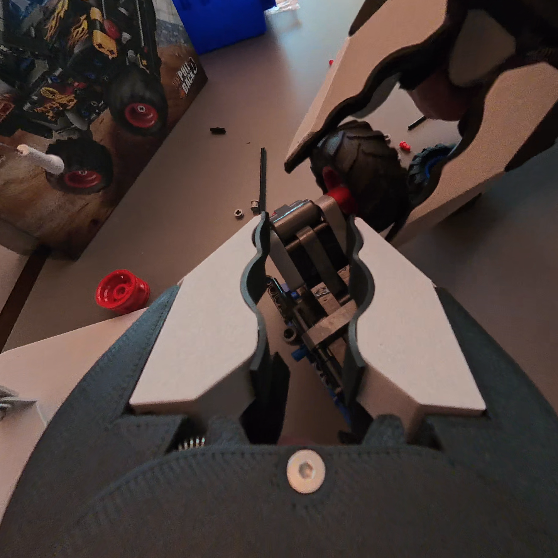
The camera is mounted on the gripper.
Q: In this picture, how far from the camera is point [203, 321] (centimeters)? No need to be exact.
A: 9
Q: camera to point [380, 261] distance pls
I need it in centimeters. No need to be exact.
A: 10
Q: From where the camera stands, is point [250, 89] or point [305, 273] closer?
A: point [305, 273]
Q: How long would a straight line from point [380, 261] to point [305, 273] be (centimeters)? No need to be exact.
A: 5
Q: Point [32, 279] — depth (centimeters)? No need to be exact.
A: 30
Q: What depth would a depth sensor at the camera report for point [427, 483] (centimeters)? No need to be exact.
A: 5
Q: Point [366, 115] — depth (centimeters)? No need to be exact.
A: 18
